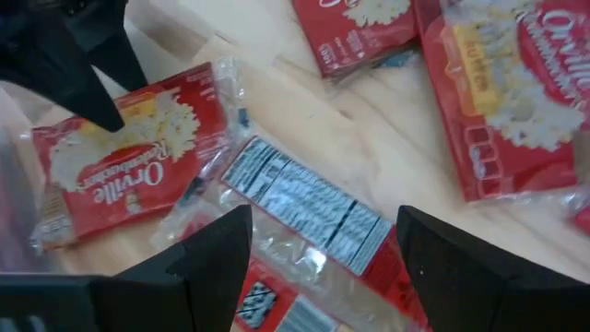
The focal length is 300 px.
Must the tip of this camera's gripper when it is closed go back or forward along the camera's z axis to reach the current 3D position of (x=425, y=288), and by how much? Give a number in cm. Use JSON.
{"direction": "back", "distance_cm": 2.3}

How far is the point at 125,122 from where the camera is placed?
0.240 metres

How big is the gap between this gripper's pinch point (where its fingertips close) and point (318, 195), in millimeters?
85

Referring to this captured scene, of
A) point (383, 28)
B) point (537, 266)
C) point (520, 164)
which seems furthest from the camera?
point (383, 28)

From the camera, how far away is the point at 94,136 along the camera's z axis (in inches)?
9.52

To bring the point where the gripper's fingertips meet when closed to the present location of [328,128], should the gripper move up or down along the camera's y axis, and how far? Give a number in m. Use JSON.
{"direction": "up", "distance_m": 0.045}

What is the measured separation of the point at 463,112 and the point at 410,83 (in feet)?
0.134

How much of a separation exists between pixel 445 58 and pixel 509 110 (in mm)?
50

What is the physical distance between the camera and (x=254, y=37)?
0.244 metres

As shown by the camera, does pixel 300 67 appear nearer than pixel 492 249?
No

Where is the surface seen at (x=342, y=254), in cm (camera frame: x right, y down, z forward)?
(2.6, 5.4, 18.0)

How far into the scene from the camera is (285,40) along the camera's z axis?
23.6 centimetres

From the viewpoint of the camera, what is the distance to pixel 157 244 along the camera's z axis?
212 mm

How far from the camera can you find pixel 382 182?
0.190m

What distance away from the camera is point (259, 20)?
24.7 centimetres

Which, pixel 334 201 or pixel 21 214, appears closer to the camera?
pixel 334 201

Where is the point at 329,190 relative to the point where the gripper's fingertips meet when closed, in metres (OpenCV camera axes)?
(0.009, -0.003, 0.084)

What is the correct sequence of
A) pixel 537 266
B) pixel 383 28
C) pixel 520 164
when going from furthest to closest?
pixel 383 28 → pixel 520 164 → pixel 537 266

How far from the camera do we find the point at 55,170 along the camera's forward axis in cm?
24.1

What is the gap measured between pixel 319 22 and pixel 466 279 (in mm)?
213

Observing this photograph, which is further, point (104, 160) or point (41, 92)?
point (104, 160)

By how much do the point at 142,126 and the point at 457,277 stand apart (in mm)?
241

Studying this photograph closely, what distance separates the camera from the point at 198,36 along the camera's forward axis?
258mm

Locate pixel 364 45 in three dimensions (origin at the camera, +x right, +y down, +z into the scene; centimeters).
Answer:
(4.7, -8.8, 21.5)

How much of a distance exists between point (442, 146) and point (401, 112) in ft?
0.112

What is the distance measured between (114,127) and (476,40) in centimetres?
25.5

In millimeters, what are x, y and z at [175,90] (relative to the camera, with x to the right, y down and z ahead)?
(-101, -61, 240)
